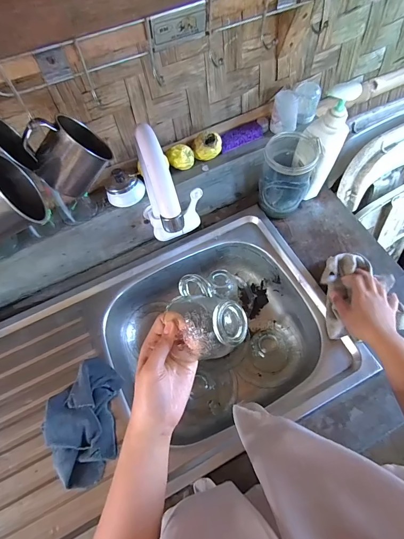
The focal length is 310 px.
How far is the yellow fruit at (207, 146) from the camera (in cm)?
59.3
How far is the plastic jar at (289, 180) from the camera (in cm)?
63.1
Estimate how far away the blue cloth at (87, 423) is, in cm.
50.3
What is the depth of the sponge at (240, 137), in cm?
61.5
